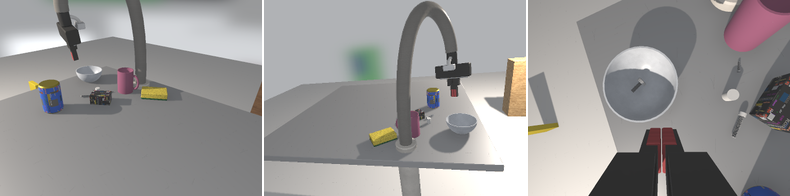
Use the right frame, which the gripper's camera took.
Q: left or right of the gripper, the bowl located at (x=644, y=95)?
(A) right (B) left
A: (B) left
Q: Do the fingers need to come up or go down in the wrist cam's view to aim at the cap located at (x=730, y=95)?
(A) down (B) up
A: (B) up
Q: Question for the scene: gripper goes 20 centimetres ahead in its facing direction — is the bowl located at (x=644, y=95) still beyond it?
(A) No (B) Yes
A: (A) No
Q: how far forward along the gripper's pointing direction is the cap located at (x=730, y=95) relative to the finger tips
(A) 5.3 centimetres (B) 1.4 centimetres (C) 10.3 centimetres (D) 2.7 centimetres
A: (C) 10.3 centimetres
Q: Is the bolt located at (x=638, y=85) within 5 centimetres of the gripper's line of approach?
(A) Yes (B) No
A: (B) No
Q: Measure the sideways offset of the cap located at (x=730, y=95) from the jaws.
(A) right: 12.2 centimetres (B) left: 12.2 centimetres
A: (A) right: 12.2 centimetres
